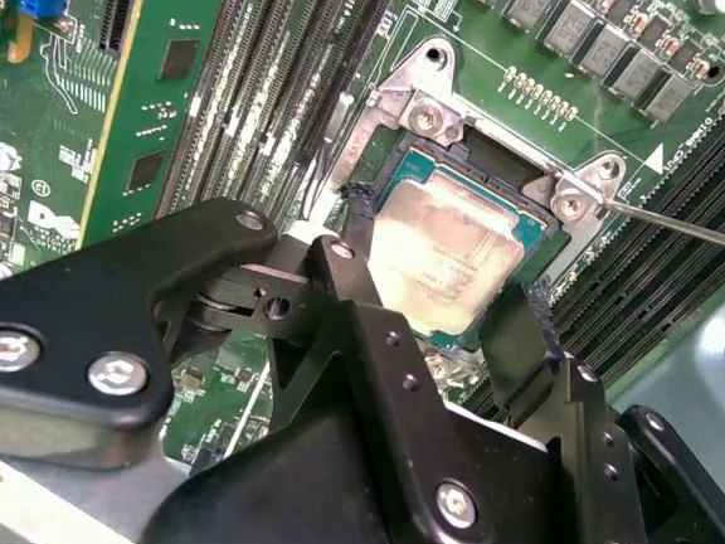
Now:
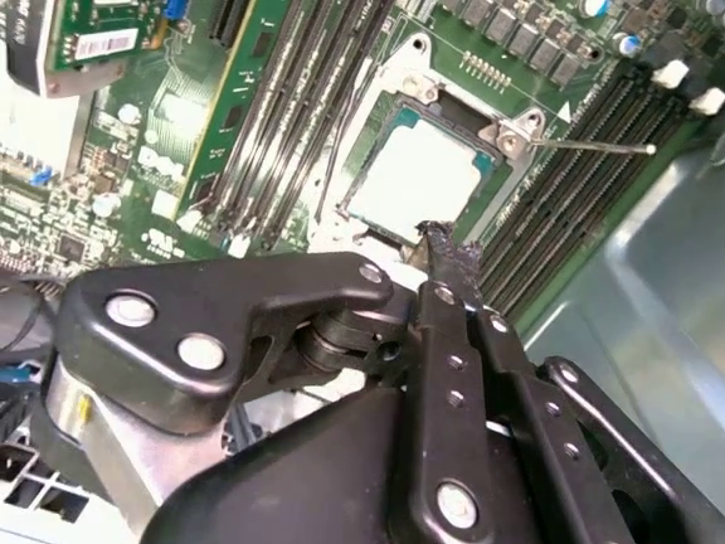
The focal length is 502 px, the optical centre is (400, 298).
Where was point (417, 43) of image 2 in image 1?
[432, 53]
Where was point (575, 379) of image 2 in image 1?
on the gripper
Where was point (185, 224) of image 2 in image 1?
hidden
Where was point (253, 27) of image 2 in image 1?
[150, 34]
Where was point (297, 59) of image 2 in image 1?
[244, 78]
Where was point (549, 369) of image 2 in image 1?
on the gripper
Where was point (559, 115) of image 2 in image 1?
[647, 162]
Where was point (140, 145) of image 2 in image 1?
[27, 199]
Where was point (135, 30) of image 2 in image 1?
out of view
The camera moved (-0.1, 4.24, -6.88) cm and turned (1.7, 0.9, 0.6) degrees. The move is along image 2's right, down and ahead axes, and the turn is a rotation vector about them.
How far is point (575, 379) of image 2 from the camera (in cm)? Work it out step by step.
Match in image 1: it moves with the camera, so can't triangulate
Estimated depth ≈ 11.7 cm
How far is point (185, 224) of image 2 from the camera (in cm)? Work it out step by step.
Match in image 1: hidden, so can't triangulate
Estimated depth ≈ 21.2 cm
